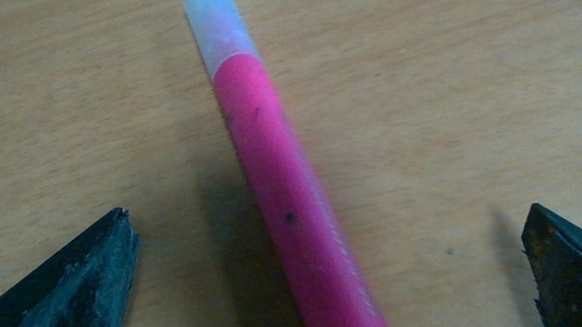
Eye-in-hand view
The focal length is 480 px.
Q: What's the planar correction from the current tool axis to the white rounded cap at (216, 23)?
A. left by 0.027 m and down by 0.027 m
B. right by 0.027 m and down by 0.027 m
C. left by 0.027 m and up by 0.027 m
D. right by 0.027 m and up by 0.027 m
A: C
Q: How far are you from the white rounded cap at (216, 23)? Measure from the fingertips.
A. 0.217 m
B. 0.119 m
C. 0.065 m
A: C
